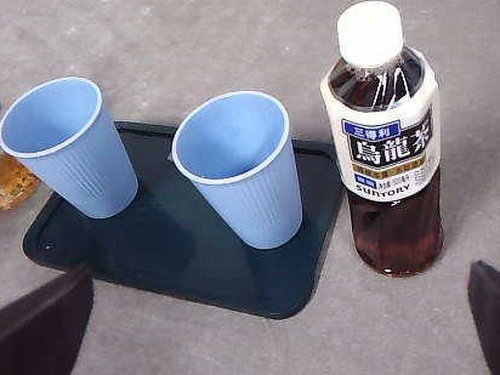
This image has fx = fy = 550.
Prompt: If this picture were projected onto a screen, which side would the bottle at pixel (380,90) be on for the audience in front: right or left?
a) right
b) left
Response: a

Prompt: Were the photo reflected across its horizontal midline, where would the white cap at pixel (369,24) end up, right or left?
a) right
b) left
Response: a

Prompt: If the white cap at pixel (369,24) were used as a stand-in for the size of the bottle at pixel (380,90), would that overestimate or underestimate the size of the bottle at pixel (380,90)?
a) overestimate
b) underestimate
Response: b

